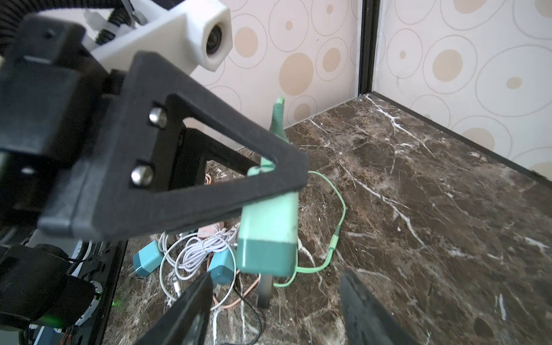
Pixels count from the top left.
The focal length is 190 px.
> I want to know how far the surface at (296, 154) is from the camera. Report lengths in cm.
8.8 cm
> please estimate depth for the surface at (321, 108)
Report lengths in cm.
63.7 cm
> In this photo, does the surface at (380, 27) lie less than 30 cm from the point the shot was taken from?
no
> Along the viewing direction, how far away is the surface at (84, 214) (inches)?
2.2 in
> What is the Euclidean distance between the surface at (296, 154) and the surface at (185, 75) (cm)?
5.6 cm
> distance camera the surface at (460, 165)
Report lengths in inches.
13.6 in
